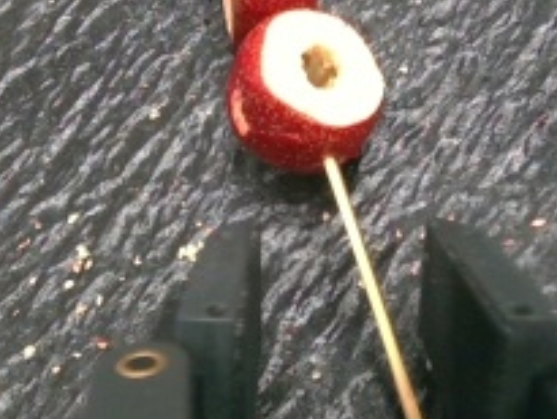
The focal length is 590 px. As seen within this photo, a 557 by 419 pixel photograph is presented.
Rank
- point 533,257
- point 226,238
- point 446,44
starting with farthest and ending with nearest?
point 446,44, point 533,257, point 226,238

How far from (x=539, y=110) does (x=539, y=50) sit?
0.02 m

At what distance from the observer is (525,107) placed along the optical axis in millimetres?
133

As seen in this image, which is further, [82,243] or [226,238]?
[82,243]

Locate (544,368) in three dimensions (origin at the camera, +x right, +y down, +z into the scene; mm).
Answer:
(33, 20, 72)

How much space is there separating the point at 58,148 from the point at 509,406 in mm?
107

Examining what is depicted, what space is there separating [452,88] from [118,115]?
0.255 ft

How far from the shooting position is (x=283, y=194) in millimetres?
131

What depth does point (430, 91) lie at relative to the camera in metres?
0.14

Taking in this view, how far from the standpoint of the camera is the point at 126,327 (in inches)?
4.65

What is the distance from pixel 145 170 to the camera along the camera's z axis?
0.437ft

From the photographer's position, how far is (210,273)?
0.279ft

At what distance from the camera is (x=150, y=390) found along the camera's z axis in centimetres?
6.4

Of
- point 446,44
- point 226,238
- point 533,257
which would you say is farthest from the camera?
point 446,44

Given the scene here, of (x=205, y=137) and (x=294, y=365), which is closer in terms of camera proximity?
(x=294, y=365)

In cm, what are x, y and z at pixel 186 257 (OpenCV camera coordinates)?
(-2.0, 1.0, 12.6)

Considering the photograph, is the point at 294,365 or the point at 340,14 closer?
the point at 294,365

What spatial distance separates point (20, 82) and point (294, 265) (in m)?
0.08

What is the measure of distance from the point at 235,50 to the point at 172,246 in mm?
46

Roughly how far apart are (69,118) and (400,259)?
3.20 inches

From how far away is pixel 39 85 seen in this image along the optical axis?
139 millimetres

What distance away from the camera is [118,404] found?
6.2cm

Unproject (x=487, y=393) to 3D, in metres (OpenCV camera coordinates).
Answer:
(0.027, 0.024, 0.075)
